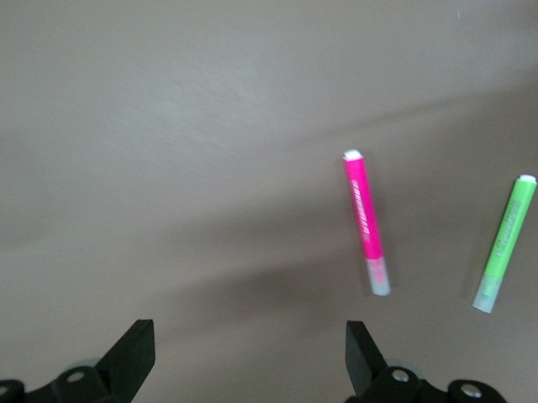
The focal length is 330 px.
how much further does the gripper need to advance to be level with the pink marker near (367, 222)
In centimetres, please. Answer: 12.4 cm
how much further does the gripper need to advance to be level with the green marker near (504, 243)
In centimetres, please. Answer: 13.1 cm
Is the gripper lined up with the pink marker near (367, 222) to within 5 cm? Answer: no
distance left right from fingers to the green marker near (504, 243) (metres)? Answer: right by 0.222 m
